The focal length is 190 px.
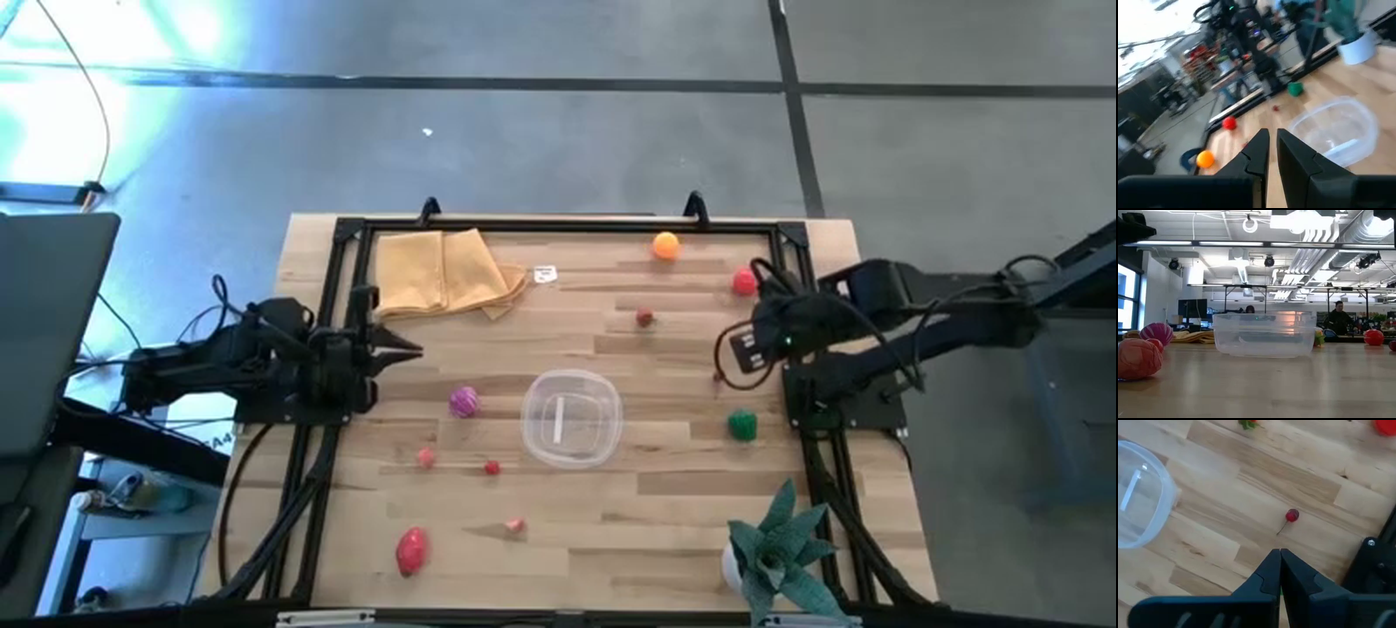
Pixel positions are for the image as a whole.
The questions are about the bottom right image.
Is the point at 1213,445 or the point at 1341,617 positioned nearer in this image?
the point at 1341,617

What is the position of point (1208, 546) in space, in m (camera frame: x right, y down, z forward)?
(-0.090, 0.042, 0.355)

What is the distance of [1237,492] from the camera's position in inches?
13.39

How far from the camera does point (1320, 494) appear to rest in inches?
12.30

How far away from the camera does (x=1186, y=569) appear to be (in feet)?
1.201

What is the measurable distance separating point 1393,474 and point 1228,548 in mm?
301

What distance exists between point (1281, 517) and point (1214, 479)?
0.465 feet

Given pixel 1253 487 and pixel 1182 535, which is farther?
pixel 1182 535

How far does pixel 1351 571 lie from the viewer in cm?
28.9

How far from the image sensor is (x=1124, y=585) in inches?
15.55

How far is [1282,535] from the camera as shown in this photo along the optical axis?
328mm

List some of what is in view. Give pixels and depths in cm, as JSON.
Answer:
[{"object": "cherry", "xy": [1291, 516], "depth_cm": 30.6}]

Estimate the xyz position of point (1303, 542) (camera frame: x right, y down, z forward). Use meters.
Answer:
(0.079, 0.032, 0.321)

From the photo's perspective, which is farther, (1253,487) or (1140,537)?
(1140,537)

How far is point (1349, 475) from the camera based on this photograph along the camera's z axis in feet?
0.991

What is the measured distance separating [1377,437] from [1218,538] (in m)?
0.315

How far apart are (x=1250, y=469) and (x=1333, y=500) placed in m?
0.152

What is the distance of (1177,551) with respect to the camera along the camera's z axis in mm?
368
